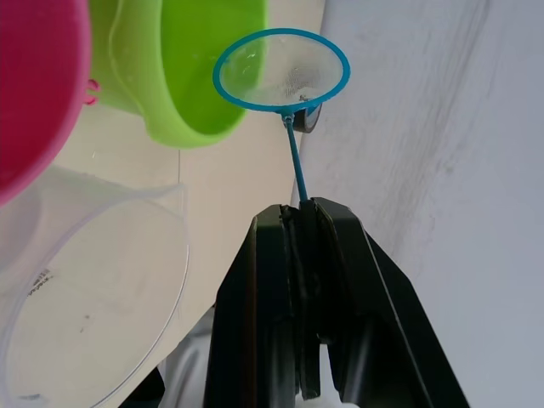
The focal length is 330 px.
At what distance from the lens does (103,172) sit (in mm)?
230

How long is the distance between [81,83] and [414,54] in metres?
0.585

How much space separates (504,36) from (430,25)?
111 millimetres

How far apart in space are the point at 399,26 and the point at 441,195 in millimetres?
304

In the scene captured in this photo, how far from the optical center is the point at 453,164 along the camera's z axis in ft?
1.923

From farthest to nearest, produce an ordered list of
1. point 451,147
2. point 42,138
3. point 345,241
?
point 451,147 → point 42,138 → point 345,241

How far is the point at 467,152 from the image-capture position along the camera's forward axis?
22.57 inches

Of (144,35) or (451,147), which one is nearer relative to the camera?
(144,35)

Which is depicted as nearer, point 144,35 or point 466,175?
point 144,35

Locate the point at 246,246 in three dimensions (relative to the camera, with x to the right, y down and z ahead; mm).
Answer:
(-5, 9, 71)

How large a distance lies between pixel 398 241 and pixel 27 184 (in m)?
0.647

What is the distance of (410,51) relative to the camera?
22.25 inches

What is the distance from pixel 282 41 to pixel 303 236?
164mm

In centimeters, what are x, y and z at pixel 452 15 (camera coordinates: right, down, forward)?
(29.2, -30.0, 53.0)

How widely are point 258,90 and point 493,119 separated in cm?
53.1

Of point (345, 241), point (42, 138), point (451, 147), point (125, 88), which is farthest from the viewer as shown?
point (451, 147)

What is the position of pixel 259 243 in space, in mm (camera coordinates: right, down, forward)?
(-2, 9, 68)

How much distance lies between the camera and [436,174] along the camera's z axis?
0.601 meters

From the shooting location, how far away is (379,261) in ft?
0.214

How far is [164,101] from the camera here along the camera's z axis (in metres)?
0.162

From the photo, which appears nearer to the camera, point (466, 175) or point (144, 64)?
point (144, 64)

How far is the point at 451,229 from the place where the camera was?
0.611 metres

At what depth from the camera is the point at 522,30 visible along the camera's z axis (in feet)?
1.664
